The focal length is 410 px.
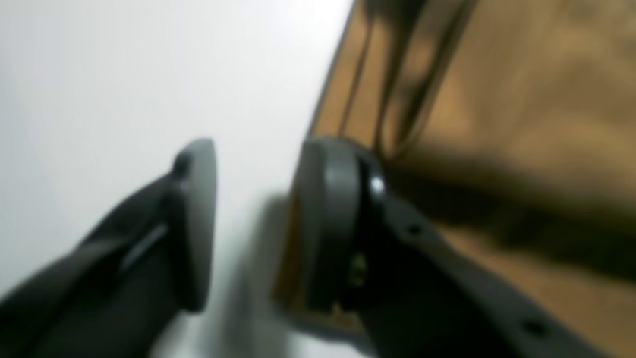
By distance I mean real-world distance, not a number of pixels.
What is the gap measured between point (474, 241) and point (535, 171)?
3.0 centimetres

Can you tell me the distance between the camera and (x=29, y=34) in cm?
12.7

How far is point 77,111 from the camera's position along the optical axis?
128 millimetres

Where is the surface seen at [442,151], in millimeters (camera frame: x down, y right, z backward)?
(-8, 36, -127)

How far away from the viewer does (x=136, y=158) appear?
13.0cm

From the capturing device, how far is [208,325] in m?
0.128

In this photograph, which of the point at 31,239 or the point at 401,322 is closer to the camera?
the point at 401,322

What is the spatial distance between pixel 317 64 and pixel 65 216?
97 millimetres

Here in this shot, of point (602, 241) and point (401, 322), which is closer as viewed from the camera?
point (401, 322)

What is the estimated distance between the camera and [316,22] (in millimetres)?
142

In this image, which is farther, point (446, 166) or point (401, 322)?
point (446, 166)

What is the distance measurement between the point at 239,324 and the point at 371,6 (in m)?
0.113

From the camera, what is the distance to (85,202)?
0.414 feet

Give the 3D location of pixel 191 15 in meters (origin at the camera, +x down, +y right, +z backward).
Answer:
(-0.055, -0.043, -0.137)

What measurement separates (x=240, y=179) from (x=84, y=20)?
7.4 cm

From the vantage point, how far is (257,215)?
5.26 inches

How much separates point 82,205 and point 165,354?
56mm

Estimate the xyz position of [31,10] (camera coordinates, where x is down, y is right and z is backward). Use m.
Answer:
(-0.056, -0.095, -0.128)

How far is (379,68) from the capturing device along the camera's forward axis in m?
0.142

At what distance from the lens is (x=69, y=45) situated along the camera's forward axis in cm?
12.9
